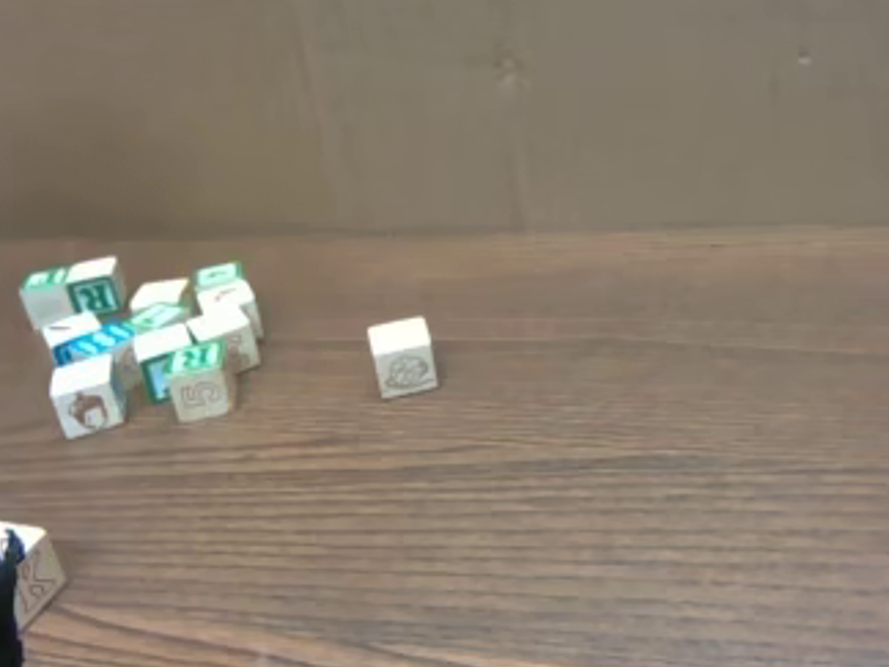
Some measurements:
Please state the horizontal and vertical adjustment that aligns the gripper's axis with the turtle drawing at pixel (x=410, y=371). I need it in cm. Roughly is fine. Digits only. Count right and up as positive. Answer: -4, -17
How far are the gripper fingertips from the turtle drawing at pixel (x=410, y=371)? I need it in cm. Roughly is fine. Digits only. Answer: 37
